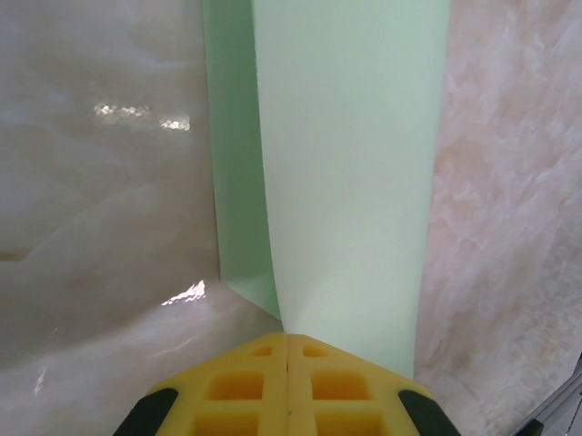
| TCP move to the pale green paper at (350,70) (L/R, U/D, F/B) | right: 19 millimetres, up: 65 millimetres, forward: 53 millimetres |
